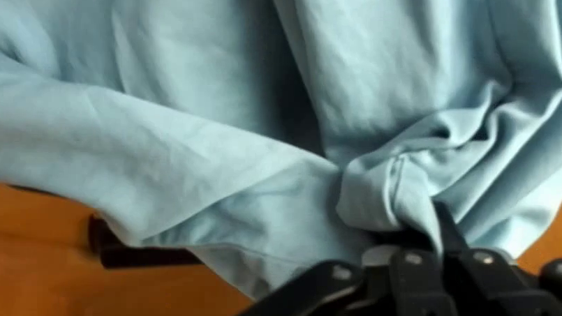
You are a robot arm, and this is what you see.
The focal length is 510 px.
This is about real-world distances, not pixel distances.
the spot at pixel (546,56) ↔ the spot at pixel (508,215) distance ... 4.9 cm
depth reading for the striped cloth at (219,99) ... Not found
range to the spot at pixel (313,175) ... 16.1 cm
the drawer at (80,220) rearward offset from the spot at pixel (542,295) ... Not in this picture
